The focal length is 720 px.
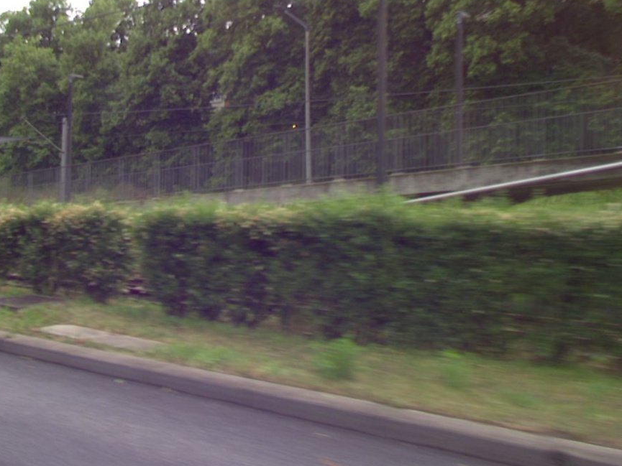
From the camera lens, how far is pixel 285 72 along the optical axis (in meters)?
41.7

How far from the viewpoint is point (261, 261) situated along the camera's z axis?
7786mm

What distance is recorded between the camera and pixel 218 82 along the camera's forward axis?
48080 millimetres

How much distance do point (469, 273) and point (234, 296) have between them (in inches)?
102

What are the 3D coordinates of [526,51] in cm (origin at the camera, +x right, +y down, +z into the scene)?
(995, -843, 3636)

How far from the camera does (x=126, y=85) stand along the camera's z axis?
46.5 metres

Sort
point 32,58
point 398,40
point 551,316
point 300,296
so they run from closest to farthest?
point 551,316 → point 300,296 → point 398,40 → point 32,58

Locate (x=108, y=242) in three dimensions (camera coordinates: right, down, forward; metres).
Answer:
(-2.65, 0.13, 9.17)

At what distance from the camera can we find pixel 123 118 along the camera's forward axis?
46.5 metres

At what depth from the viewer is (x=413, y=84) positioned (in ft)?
128

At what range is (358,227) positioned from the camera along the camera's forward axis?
709 centimetres

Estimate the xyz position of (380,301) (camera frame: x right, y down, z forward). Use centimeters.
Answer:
(61, 62, 700)

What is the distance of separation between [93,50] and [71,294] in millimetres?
44904

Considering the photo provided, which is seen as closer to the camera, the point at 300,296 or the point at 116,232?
the point at 300,296

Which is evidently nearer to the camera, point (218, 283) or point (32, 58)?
point (218, 283)

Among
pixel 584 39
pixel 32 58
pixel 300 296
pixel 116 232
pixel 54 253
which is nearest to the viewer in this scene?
pixel 300 296

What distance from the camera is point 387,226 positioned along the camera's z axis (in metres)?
6.94

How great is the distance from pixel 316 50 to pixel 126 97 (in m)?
13.6

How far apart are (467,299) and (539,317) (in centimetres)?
56

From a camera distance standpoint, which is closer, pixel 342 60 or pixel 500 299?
pixel 500 299

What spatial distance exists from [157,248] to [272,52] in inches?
1435

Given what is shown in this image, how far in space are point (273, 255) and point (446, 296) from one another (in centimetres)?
194

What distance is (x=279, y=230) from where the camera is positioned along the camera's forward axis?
7613 millimetres
